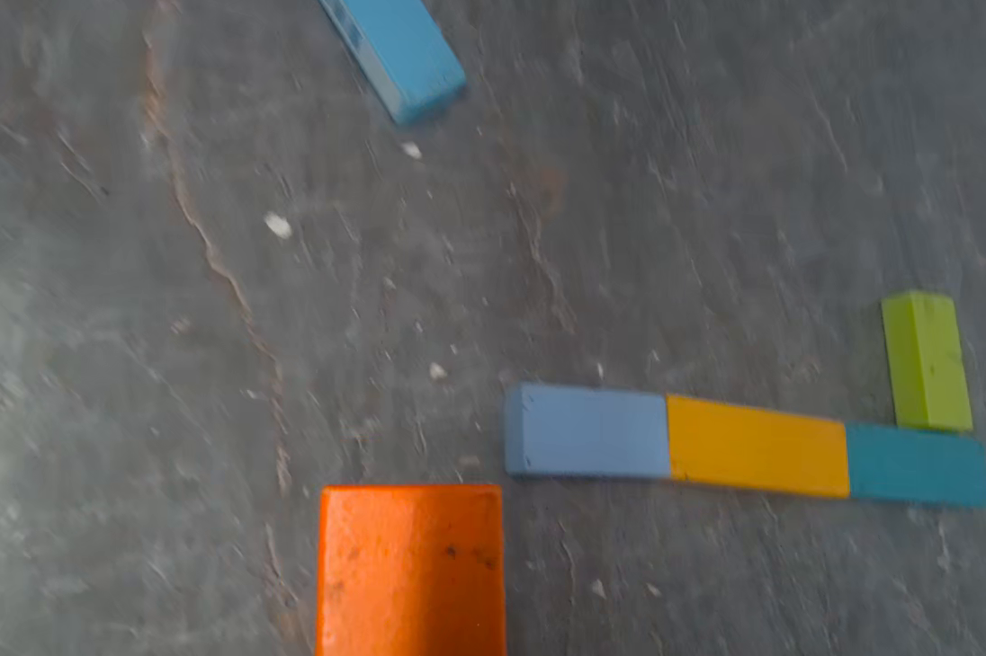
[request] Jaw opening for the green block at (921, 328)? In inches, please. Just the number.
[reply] 1.3
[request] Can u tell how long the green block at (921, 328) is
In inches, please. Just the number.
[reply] 2.4
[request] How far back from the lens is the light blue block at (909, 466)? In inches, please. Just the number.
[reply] 10.3
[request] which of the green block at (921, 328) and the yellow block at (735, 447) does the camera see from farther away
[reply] green block
